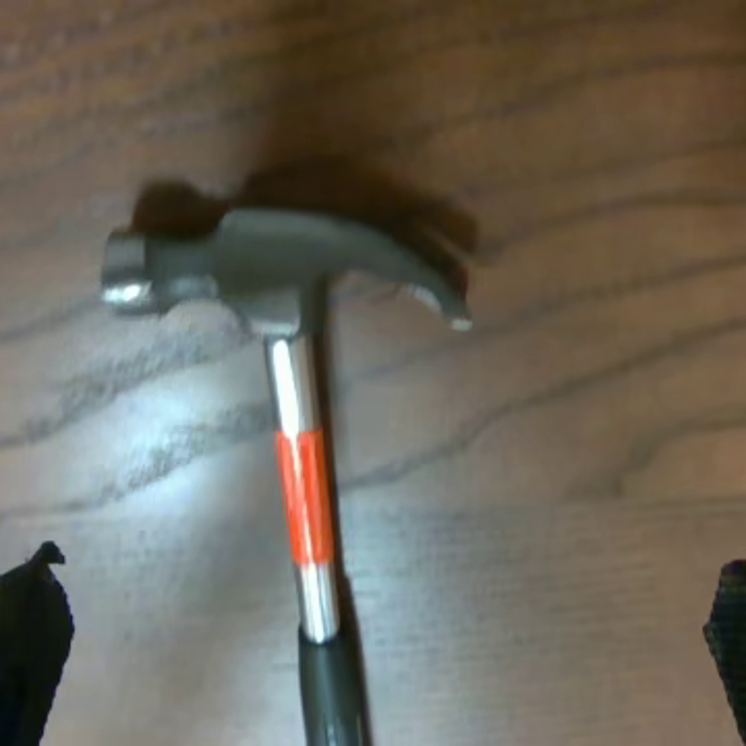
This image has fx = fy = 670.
- How far ahead, along the approach direction, is the hammer from the gripper fingers?
- 4.5 centimeters
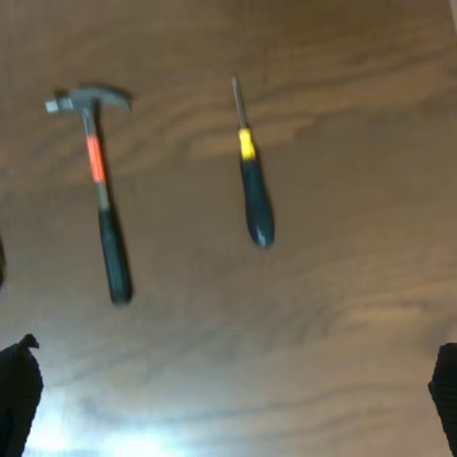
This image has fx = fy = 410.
- How far ahead, along the approach direction, is the screwdriver from the gripper fingers?
- 25.8 centimeters
